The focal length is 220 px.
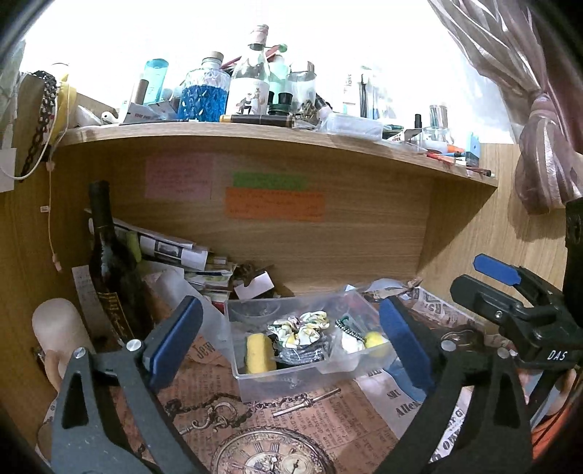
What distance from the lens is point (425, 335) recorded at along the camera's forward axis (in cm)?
6.9

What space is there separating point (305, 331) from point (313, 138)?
0.760ft

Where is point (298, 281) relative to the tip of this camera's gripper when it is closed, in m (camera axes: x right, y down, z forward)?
(0.018, 0.072, 0.384)

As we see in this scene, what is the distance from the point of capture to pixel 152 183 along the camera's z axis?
1.264 ft

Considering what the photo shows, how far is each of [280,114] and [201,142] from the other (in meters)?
0.110

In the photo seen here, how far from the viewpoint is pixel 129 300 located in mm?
224

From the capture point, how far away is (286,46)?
310 mm

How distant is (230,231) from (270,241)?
8.8 cm

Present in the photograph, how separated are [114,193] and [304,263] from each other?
1.503 ft

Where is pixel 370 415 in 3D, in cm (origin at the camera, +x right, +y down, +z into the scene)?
(10.7, 24.5, 21.6)

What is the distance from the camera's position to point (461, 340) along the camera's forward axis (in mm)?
355

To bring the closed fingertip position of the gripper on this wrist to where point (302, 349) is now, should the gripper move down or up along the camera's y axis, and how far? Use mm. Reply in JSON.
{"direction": "down", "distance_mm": 111}

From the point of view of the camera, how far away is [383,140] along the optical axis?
0.244m

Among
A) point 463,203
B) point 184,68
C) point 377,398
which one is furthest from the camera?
point 463,203

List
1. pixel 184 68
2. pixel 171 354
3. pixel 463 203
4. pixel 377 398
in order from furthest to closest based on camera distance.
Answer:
pixel 463 203 > pixel 184 68 > pixel 377 398 > pixel 171 354

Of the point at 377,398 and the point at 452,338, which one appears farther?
the point at 452,338

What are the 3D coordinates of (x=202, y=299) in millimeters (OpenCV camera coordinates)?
(-146, 104, 336)

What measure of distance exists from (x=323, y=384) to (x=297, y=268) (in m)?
0.276

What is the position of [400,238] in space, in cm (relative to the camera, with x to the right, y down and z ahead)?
(29.0, 0.9, 54.2)

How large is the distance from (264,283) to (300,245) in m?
0.124

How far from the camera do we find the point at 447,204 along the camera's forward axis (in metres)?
0.464

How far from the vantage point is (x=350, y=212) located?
19.45 inches

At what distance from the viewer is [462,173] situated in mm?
277

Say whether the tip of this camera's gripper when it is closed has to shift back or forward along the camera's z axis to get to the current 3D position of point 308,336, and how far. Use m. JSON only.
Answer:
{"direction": "forward", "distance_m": 0.128}

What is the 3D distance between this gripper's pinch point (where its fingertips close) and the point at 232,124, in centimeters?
17.2

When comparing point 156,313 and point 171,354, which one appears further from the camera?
point 156,313

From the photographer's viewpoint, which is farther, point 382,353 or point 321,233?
point 321,233
